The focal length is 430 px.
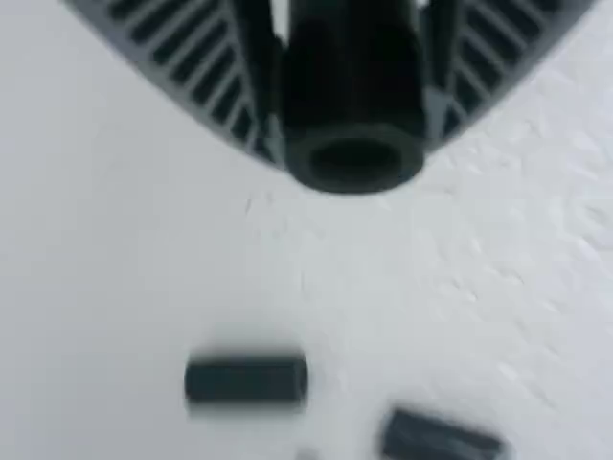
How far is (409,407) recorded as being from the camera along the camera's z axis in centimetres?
25.3

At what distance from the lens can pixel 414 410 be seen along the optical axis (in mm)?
252

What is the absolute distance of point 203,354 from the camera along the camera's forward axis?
25.8cm

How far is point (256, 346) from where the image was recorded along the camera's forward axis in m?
0.258

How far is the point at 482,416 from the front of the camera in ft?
0.824

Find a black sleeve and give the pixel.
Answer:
(354,126)

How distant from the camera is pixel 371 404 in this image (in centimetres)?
25.4
